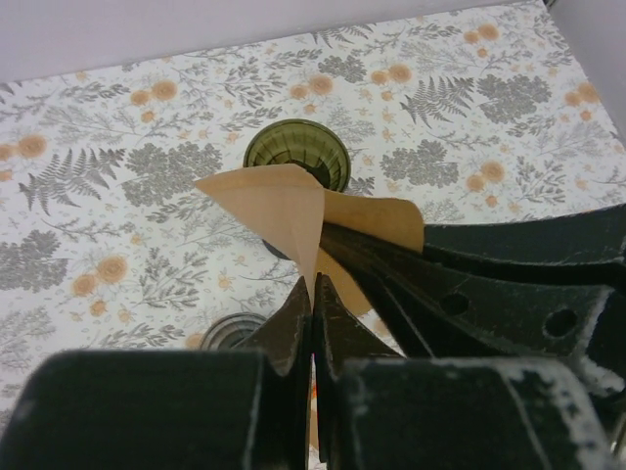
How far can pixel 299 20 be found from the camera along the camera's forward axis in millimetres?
669

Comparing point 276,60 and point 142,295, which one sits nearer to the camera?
point 142,295

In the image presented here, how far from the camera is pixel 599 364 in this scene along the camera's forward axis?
0.083 metres

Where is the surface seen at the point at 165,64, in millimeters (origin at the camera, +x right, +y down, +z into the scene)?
(-259, -291, 644)

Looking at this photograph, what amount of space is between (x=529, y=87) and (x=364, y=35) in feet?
1.055

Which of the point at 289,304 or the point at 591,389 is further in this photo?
the point at 289,304

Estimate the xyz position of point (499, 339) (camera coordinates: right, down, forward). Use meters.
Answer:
(0.049, 0.028, 0.104)

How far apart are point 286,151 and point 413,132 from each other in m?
0.316

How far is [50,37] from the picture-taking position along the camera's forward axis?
0.559 meters

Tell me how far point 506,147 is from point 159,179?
575 millimetres

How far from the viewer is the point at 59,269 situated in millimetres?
527

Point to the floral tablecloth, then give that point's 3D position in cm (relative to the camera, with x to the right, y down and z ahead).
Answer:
[469, 127], at (26.3, -18.8, 66.4)

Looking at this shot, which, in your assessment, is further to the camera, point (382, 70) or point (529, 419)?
point (382, 70)

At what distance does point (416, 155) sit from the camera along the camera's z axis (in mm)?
636

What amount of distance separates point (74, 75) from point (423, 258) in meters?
0.705

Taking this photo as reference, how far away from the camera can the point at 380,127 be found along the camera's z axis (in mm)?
646

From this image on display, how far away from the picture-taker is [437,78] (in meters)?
0.689

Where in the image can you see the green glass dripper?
[298, 152]

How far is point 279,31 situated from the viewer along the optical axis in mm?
678
